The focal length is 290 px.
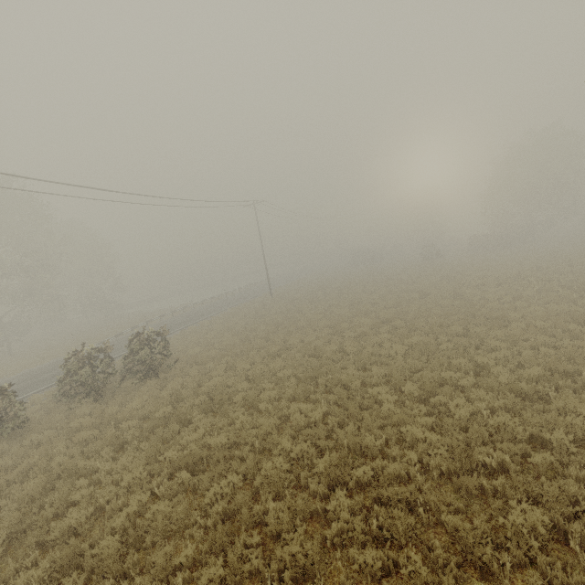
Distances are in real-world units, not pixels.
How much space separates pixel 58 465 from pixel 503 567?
12019 millimetres

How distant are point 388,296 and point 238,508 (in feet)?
66.7

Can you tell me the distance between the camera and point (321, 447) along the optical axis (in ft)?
25.7

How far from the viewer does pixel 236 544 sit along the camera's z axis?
5477mm

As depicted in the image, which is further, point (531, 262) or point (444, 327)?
point (531, 262)

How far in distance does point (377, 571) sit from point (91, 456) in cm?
975

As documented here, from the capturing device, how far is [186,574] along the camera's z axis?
533 cm

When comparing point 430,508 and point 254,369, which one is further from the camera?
point 254,369

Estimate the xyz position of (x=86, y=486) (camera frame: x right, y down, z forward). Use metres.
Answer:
(-5.76, 5.43, 8.17)

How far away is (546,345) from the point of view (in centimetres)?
1124

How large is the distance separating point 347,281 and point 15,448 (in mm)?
33235

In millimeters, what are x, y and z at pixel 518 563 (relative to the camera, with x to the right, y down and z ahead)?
(3613, 4329, 4672)

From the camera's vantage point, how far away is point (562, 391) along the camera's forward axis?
836 centimetres

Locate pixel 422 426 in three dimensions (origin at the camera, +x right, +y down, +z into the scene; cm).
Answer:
(359, 369, 807)

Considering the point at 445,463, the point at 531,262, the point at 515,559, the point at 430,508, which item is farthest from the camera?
the point at 531,262

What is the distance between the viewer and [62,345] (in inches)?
1231

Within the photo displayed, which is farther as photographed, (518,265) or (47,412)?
(518,265)

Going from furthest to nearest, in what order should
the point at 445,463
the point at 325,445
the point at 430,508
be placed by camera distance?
the point at 325,445, the point at 445,463, the point at 430,508

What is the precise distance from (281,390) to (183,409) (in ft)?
12.6

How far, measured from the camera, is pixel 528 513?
493 centimetres
